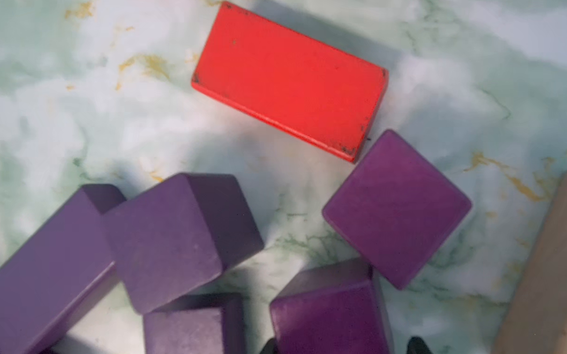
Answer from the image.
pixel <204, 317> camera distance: 108 millimetres.
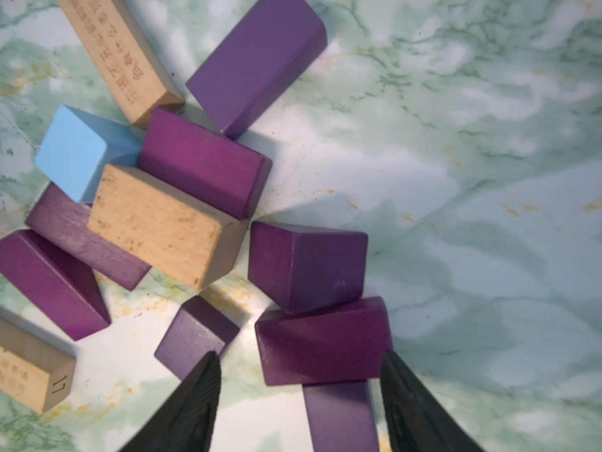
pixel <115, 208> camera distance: 105 millimetres.
